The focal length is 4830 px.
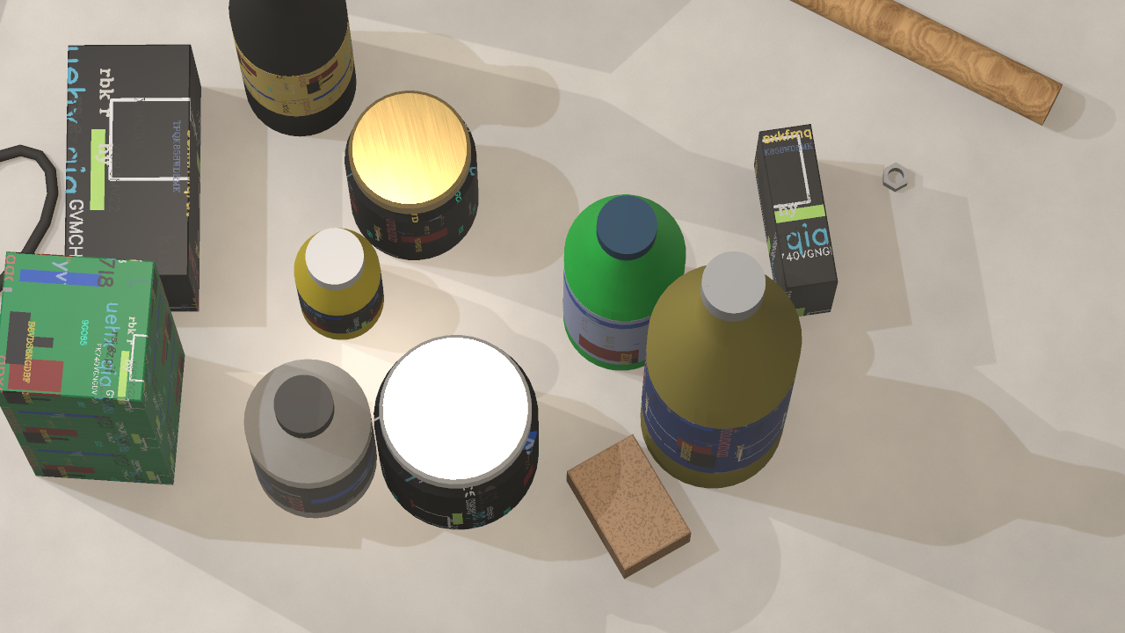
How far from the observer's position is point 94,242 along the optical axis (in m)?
2.50

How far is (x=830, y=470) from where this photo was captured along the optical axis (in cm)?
254.9

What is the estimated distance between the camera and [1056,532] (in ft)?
8.34

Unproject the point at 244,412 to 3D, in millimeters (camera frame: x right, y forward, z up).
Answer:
(-162, 2461, -49)

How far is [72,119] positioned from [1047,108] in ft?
1.69

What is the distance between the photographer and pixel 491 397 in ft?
8.02

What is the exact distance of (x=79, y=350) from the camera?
2.35m

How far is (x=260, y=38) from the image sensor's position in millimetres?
2444

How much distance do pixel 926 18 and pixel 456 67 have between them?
0.25 m

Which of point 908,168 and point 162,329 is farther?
point 908,168

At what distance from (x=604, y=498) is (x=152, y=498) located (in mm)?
239

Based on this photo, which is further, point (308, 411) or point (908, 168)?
point (908, 168)

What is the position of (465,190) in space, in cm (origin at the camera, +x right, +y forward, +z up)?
(-5.0, 249.4, 6.5)

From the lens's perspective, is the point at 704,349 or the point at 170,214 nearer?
the point at 704,349

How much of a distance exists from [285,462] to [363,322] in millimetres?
124

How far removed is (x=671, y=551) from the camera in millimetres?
2536

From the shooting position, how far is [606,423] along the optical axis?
2555 millimetres

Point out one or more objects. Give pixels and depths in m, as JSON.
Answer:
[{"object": "bottle", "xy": [719, 372], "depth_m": 2.339}, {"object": "box", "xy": [135, 161], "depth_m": 2.505}]
